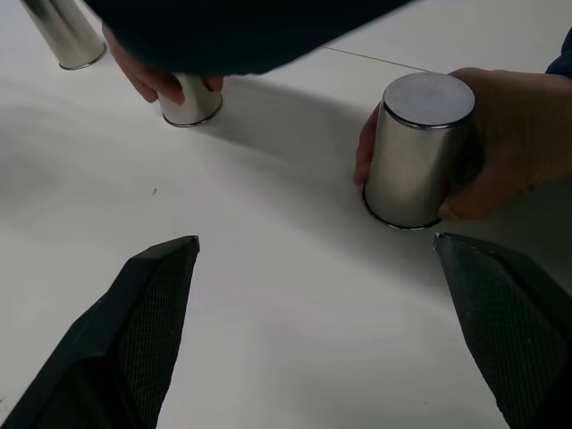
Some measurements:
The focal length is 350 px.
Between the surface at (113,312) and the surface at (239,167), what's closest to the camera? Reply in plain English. From the camera's viewpoint, the closer of the surface at (113,312) and the surface at (239,167) is the surface at (113,312).
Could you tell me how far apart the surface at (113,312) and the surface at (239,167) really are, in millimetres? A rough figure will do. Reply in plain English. The surface at (113,312) and the surface at (239,167) are 226 millimeters apart.
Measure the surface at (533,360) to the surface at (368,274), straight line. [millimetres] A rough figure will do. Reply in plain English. As the crow flies, the surface at (533,360) to the surface at (368,274) is 151 millimeters.
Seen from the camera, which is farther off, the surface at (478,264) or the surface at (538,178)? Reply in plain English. As for the surface at (478,264) and the surface at (538,178), the farther away is the surface at (538,178).
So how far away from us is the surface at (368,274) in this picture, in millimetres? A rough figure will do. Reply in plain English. The distance from the camera to the surface at (368,274) comes out to 215 millimeters.
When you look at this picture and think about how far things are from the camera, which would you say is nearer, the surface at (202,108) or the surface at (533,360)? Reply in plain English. Out of the surface at (202,108) and the surface at (533,360), closest to the camera is the surface at (533,360).
